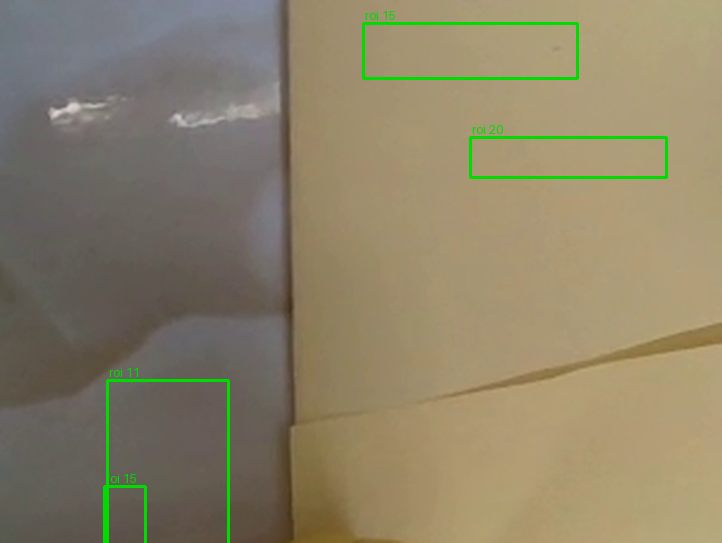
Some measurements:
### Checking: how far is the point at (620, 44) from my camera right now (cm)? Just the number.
10.3

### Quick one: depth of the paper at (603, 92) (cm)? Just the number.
10.3

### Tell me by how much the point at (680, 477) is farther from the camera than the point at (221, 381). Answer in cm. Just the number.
3.1

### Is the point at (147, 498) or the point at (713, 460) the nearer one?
point at (147, 498)

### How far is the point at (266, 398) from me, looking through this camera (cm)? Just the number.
9.0

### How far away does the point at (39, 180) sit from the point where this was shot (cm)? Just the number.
7.7

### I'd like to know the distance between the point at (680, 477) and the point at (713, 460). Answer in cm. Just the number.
0.6

